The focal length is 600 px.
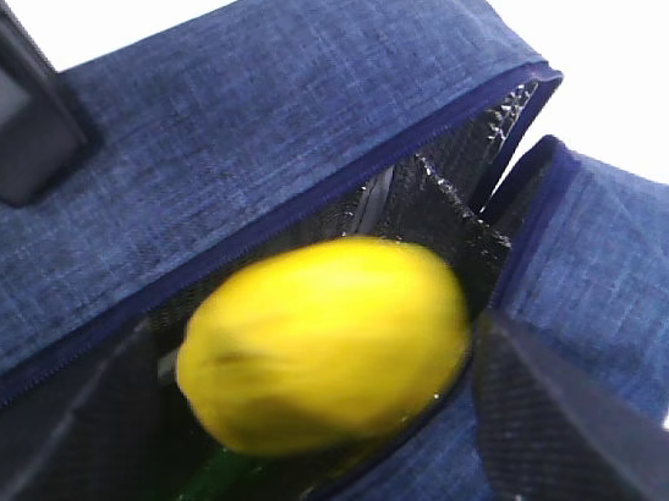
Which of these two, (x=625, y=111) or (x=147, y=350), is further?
(x=625, y=111)

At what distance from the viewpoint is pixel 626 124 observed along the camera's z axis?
1.318ft

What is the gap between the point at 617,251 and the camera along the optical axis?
0.14m

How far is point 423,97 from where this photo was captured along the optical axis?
0.455 feet

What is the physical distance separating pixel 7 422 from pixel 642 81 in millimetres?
459

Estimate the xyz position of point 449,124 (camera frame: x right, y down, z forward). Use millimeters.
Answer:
(27, -30, 140)

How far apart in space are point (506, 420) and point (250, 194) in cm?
6.8

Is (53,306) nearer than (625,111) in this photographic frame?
Yes

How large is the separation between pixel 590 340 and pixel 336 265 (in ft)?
0.18

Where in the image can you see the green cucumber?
[190, 491]

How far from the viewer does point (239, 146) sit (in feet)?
0.43

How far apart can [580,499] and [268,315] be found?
6.6cm

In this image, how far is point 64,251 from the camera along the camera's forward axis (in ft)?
0.40

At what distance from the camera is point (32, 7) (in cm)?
44.5

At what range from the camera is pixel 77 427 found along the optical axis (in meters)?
0.09

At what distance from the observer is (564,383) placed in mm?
92

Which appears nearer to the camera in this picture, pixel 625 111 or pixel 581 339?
pixel 581 339

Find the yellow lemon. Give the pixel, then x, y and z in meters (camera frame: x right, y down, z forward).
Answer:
(324, 362), at (-0.002, 0.023, 0.122)

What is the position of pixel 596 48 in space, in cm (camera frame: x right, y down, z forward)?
(19.6, -15.2, 45.2)
